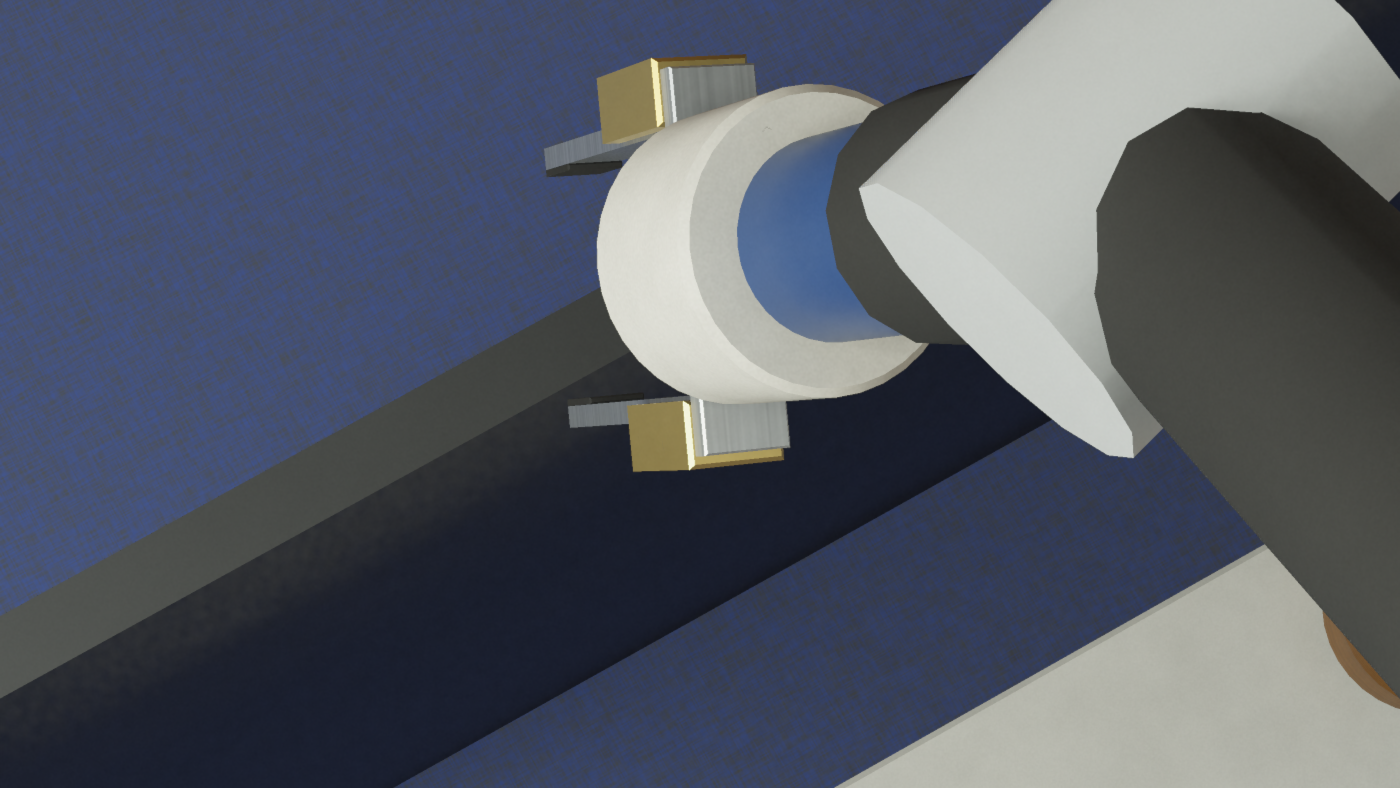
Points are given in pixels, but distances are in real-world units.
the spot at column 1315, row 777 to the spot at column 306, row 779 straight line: 578 mm
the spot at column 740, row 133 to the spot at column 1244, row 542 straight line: 1255 mm
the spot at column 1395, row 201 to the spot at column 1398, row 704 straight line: 666 mm
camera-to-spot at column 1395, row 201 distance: 1651 mm
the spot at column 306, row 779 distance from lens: 1447 mm
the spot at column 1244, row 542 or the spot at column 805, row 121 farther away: the spot at column 1244, row 542
